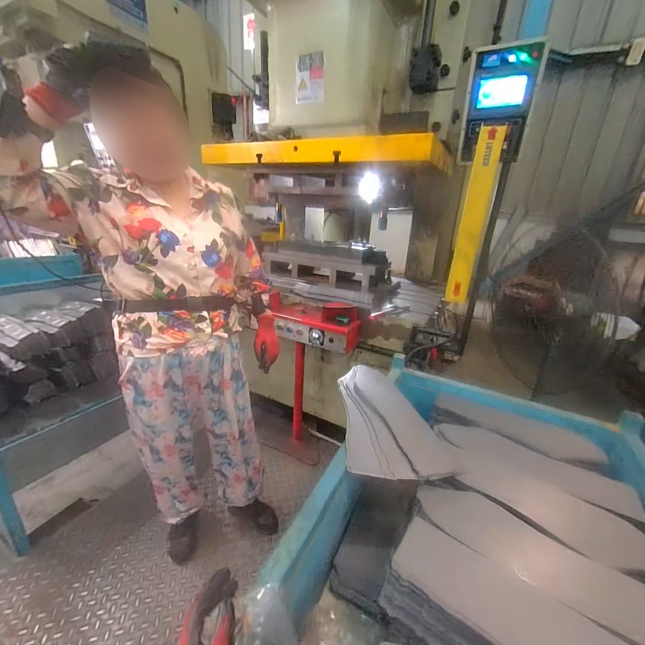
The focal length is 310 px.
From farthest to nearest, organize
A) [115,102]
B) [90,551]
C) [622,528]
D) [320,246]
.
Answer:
[320,246]
[90,551]
[115,102]
[622,528]

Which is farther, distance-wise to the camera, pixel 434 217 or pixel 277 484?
pixel 434 217

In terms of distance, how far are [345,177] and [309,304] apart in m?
0.649

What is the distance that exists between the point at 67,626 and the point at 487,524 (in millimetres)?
1199

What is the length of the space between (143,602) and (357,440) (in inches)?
34.57

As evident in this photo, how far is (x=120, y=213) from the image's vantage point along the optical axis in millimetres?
676

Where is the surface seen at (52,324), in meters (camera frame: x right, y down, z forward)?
(-1.057, 0.007, 1.198)

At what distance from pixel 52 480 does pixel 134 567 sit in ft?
2.196

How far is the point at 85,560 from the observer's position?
3.365 ft

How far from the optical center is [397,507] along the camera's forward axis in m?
0.727

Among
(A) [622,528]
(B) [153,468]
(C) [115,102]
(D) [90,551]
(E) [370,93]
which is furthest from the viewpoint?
(E) [370,93]

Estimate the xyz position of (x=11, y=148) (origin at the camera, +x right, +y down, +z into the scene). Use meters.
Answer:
(-0.532, -0.298, 0.524)

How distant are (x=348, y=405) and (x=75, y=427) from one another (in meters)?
1.022

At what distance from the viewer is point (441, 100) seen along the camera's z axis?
134.1 cm

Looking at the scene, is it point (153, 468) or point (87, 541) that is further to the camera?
point (87, 541)

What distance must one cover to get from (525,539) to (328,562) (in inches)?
16.51

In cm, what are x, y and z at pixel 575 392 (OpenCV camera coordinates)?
(127.0, 35.4, 153.5)

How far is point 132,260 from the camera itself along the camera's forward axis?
703mm

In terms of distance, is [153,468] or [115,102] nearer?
[115,102]

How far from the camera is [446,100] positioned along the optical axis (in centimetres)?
133.6

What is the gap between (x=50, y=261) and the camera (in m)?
1.995

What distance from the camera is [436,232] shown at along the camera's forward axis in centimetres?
181.8

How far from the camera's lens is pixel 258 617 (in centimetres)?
41.9
